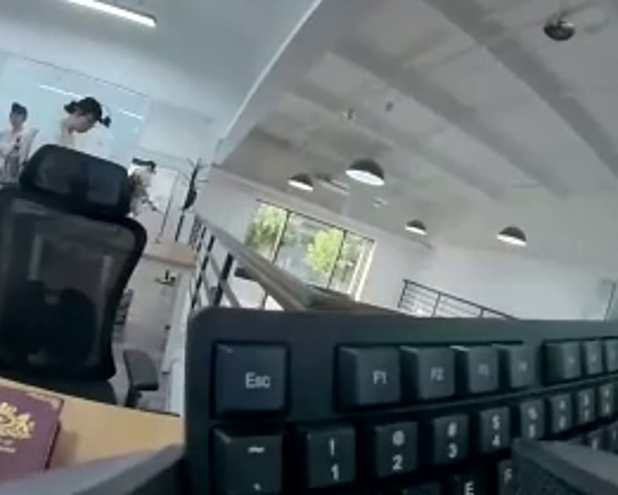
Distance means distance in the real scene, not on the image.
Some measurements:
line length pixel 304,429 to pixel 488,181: 6.81 m
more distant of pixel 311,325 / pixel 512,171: pixel 512,171
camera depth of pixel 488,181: 5.94 m
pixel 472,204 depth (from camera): 6.87 m
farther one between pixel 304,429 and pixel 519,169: pixel 519,169
